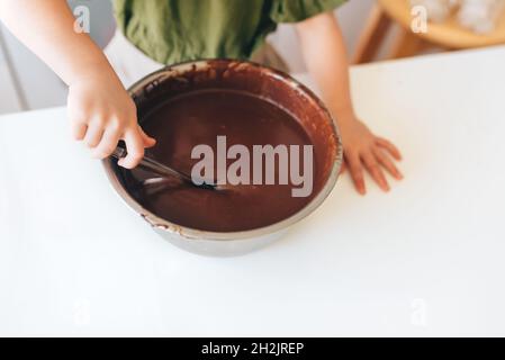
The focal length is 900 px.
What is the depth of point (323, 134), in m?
0.992
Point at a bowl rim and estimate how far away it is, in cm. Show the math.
Pixel: (246, 232)
Endpoints: (109, 178), (341, 146)
Size in pixels = √((341 - 109)² + (178 - 146)²) = 234 px
Real size ≈ 23.0 cm
Depth = focal length · real size / size in pixels = 900 · 23.0 / 234 = 88.5 cm
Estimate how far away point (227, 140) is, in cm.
101.2
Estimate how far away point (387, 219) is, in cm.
103.1
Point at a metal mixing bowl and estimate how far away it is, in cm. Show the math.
Pixel: (263, 89)
Endpoints: (185, 249), (272, 71)
Size in pixels = √((272 - 185)² + (249 - 71)²) = 198 px
Real size ≈ 21.9 cm
Depth = focal length · real size / size in pixels = 900 · 21.9 / 198 = 99.5 cm
